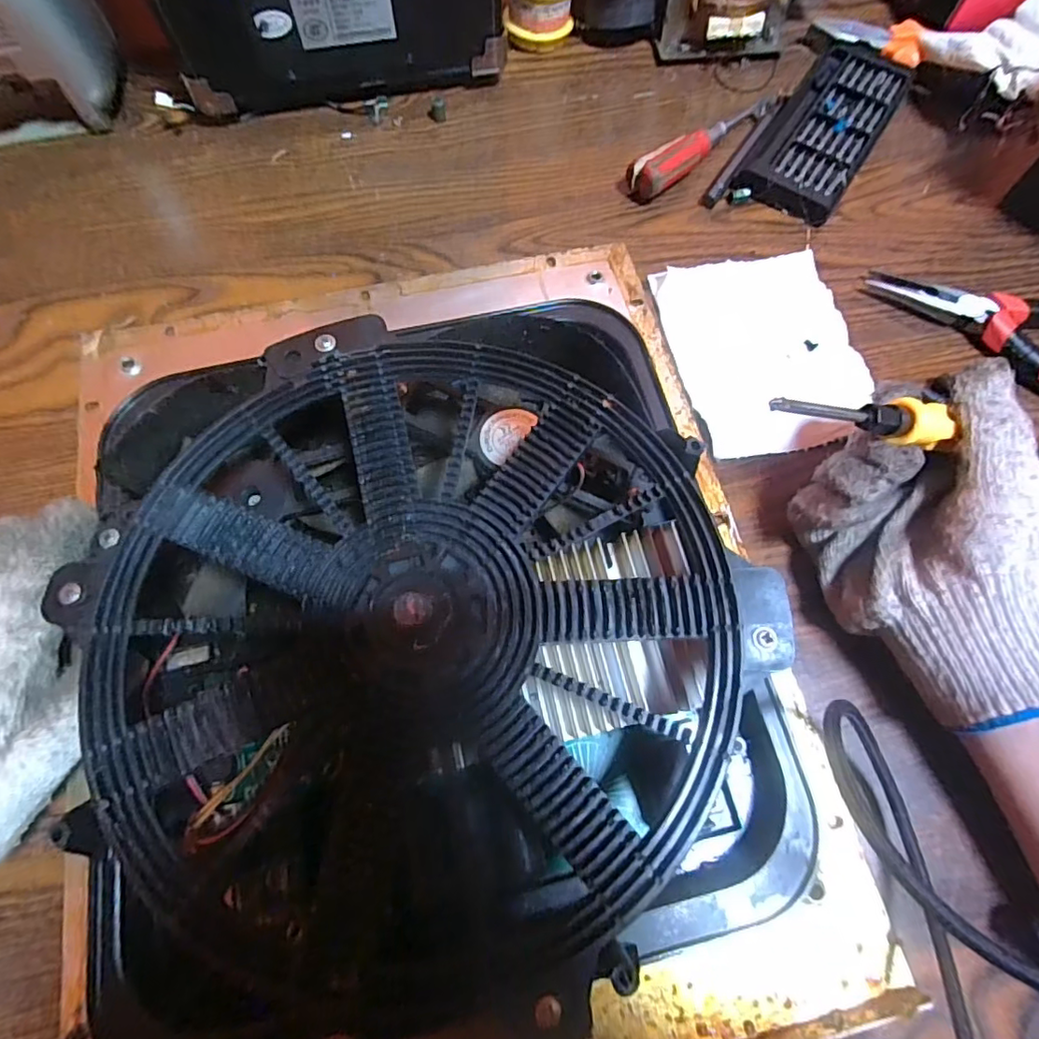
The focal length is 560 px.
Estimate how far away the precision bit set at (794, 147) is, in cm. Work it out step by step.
Edge pixels: (704, 205), (909, 73)
Actual size parallel to the image plane: about 16.5 cm
Size in pixels = sqrt((909 - 704)^2 + (205 - 73)^2) = 244 px
Distance = focal length * actual size / size in pixels = 560 * 16.5 / 244 = 37.9 cm
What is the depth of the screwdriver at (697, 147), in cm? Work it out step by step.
Edge pixels: (630, 198), (772, 98)
Actual size parallel to the image plane: about 11.6 cm
Size in pixels = sqrt((772 - 630)^2 + (198 - 98)^2) = 174 px
Distance = focal length * actual size / size in pixels = 560 * 11.6 / 174 = 37.3 cm
